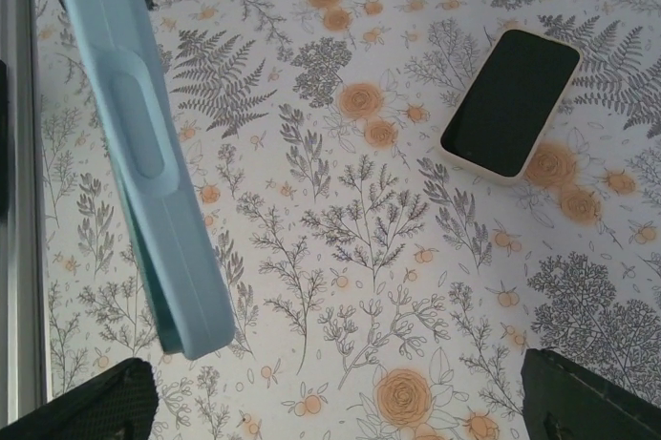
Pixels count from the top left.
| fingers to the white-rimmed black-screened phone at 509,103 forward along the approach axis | 29.5 centimetres |
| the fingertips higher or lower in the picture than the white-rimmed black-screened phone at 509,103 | lower |
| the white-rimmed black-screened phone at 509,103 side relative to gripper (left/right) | right |
